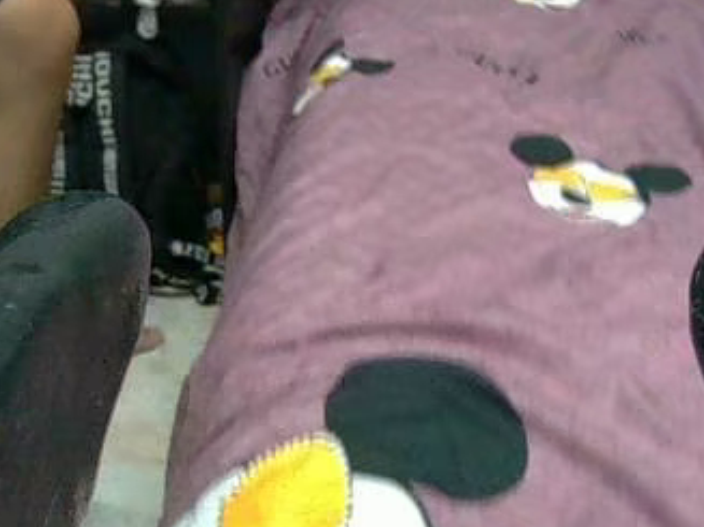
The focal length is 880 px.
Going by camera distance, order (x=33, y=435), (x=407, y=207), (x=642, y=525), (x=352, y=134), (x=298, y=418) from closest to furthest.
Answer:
1. (x=33, y=435)
2. (x=642, y=525)
3. (x=298, y=418)
4. (x=407, y=207)
5. (x=352, y=134)

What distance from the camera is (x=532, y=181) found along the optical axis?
2.133ft

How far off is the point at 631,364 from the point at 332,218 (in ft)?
0.740

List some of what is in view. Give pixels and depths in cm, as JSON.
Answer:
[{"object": "blanket", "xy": [532, 332], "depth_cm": 49.1}]

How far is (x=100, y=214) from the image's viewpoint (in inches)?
3.61

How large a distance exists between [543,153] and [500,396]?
0.293m

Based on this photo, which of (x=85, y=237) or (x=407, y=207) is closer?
(x=85, y=237)

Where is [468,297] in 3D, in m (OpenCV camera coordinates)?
(0.068, 0.020, 0.520)

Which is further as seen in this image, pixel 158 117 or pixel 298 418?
pixel 158 117

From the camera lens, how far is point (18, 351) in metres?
0.067

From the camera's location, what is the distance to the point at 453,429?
1.424 ft

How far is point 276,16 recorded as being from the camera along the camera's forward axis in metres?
1.233

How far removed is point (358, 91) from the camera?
2.571 feet

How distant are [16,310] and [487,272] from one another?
48.7 cm

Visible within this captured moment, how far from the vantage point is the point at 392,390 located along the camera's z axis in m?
0.457

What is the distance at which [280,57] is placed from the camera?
113.7cm

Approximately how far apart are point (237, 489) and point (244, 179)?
764 millimetres

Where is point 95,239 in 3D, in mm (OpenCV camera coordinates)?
(-25, -2, 86)
